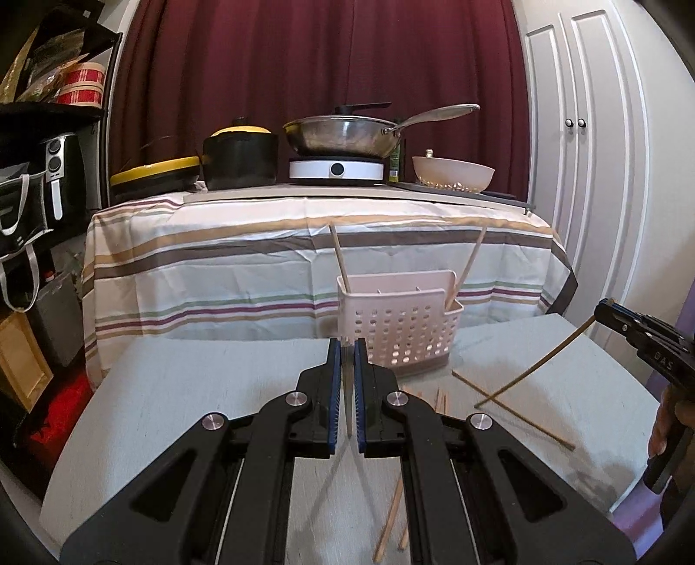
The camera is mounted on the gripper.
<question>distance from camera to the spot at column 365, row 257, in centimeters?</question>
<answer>Maybe 53.7 cm.</answer>
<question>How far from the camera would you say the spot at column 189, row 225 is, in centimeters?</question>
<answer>I'd say 47.0 cm.</answer>
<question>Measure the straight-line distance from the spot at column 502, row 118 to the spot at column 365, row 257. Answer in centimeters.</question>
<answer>Around 87.8 cm, point to point.</answer>
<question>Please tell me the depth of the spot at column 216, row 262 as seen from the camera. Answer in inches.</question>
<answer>19.8 in or so.</answer>
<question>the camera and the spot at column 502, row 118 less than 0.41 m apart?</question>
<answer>no</answer>
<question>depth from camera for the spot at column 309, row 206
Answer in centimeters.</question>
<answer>Approximately 52.5 cm.</answer>
